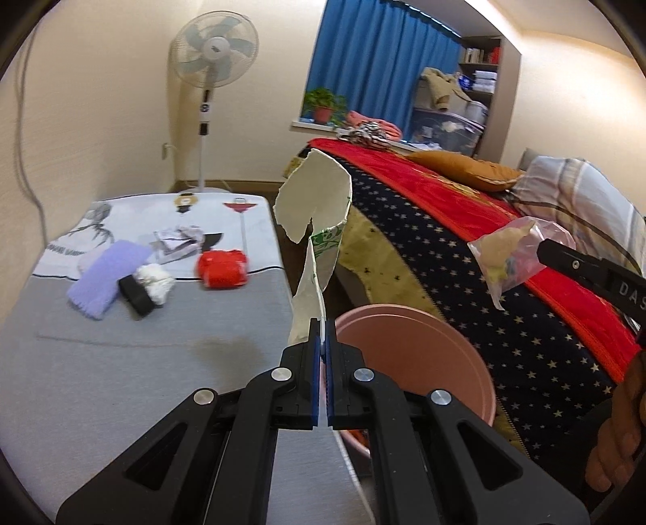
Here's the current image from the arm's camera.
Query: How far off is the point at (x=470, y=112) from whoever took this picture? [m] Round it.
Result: 1.91 m
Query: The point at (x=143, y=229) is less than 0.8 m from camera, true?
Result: yes
